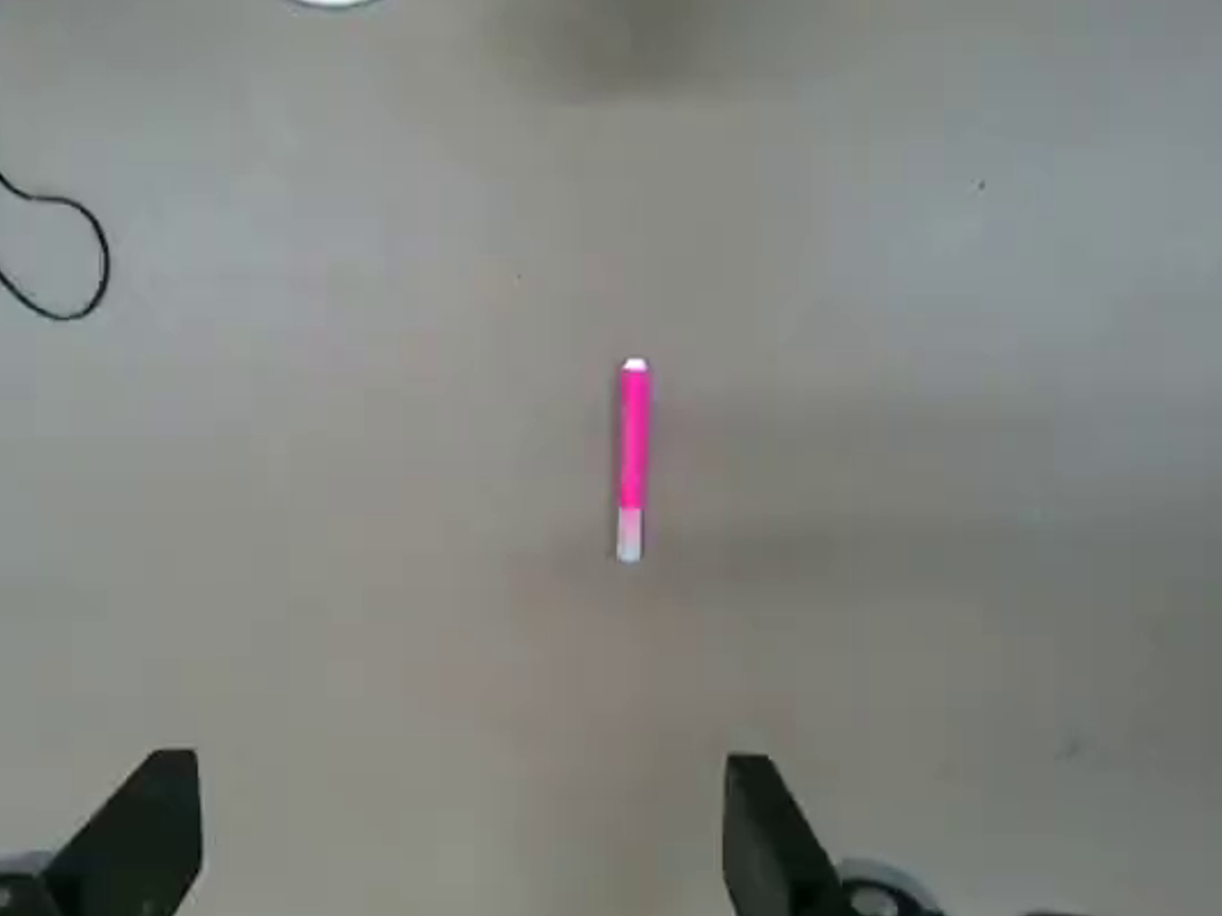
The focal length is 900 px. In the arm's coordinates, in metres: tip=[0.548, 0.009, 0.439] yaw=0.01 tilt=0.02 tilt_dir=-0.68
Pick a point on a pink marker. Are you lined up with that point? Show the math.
Pink marker: pixel (631, 459)
Where the gripper would land: (501, 459)
Offset right in the image ≈ 0.085 m
Offset up in the image ≈ 0.002 m
Image right, in the arm's axes = (cos(yaw), sin(yaw)) = (cos(0.01), sin(0.01)) = (1.000, 0.010)
Image up, in the arm's axes = (-sin(yaw), cos(yaw)) = (-0.010, 1.000)
Move = offset right * image right + offset up * image up = 0.085 * (1.000, 0.010) + 0.002 * (-0.010, 1.000) = (0.085, 0.003) m
Goal = tip + move = (0.548, 0.009) + (0.085, 0.003) = (0.633, 0.012) m
Distance to move = sqrt(0.085^2 + 0.003^2) = 0.085 m
Lined up (within 0.02 m)? 0.085 >= 0.02, so no
